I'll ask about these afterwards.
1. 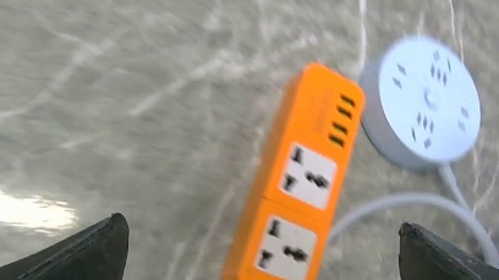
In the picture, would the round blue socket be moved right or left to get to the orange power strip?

Left.

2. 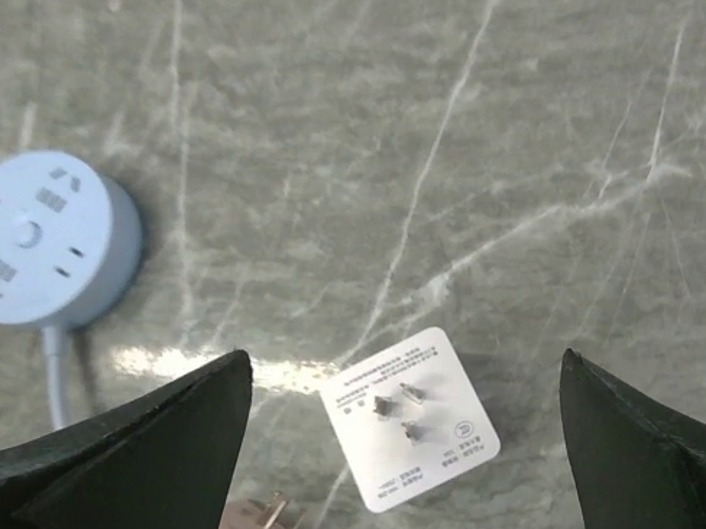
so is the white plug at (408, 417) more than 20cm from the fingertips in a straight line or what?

No.

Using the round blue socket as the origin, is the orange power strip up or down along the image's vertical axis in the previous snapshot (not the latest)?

Down.

